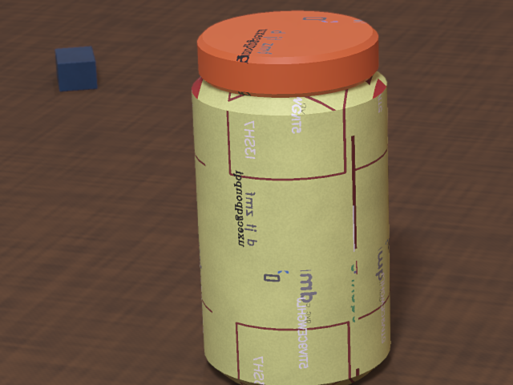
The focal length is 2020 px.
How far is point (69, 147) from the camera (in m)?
1.040
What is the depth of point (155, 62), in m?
1.181
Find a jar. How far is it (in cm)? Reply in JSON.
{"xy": [292, 198], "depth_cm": 72.5}
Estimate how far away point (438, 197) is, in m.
0.951
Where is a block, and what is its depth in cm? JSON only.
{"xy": [75, 69], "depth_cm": 113.0}
